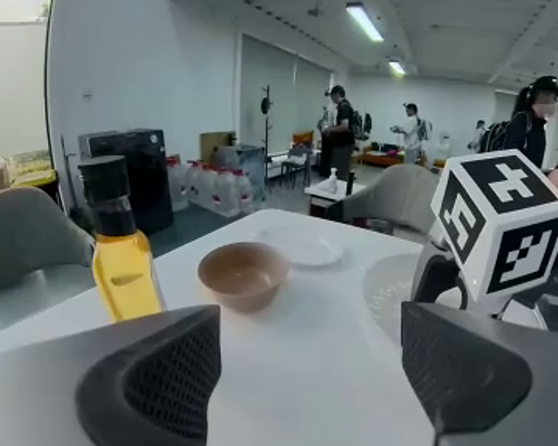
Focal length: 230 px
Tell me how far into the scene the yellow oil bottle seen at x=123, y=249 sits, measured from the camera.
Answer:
16 centimeters.
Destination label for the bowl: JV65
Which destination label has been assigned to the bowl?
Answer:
The destination label assigned to the bowl is JV65.
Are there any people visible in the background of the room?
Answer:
Yes, there are.
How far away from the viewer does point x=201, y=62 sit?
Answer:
280 centimeters.
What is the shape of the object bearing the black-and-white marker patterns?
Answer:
A cube.
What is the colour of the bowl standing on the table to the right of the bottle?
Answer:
Brown.
